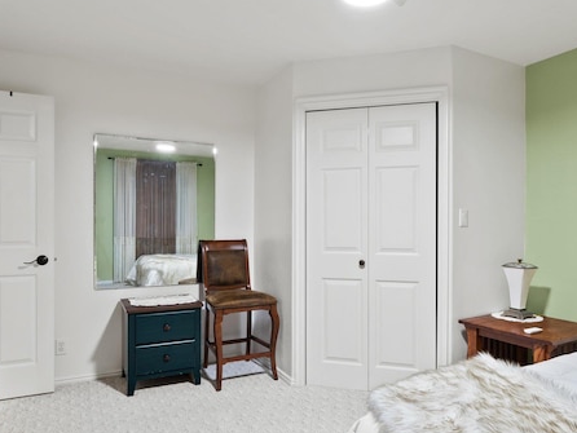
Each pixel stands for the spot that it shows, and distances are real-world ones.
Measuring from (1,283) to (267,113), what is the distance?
2.42 metres

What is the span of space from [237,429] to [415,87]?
257 cm

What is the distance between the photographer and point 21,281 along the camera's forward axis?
320cm

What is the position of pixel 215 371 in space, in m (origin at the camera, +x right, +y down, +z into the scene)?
(-0.61, 1.30, 3.68)

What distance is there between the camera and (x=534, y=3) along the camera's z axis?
2.47 m

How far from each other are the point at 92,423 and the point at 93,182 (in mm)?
1781

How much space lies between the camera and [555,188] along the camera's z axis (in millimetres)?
3174

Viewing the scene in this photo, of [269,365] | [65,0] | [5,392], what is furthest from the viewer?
[269,365]

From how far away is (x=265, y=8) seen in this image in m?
2.62

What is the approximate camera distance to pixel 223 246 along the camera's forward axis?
3.83 meters

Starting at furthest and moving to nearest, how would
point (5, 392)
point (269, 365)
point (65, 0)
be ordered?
1. point (269, 365)
2. point (5, 392)
3. point (65, 0)

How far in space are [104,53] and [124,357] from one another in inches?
92.8

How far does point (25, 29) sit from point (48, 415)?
2.50 metres

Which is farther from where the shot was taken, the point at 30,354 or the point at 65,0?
the point at 30,354

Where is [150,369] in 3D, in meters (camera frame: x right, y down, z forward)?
(-1.00, 1.11, 3.23)

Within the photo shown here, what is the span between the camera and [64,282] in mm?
3471

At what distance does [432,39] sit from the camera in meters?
2.98

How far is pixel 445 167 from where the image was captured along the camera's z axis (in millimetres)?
3077

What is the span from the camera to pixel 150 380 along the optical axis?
137 inches

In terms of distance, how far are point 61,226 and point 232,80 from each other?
1.86 m

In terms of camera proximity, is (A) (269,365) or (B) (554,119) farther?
(A) (269,365)

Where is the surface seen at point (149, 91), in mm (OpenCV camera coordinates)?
(-1159, -1048, 3761)
